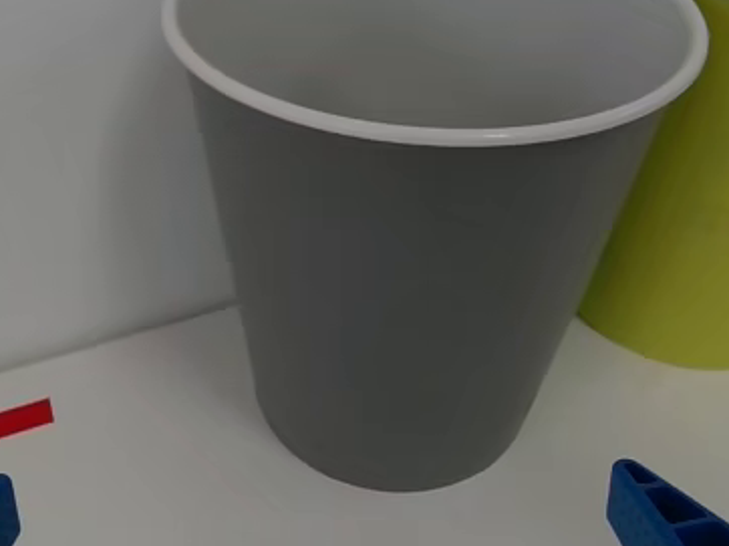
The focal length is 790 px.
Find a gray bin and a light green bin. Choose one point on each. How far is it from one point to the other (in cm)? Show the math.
Gray bin: at (423, 244), depth ≈ 27.7 cm
Light green bin: at (725, 204), depth ≈ 38.2 cm
Offset across the image ≈ 16.2 cm
Depth offset = 38.2 − 27.7 = 10.5 cm
Straight-line distance = √(offset across the image² + depth offset²) = √(16.2² + 10.5²) = 19.3 cm
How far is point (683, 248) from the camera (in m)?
0.410
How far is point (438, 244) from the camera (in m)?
0.277
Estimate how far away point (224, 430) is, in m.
0.438
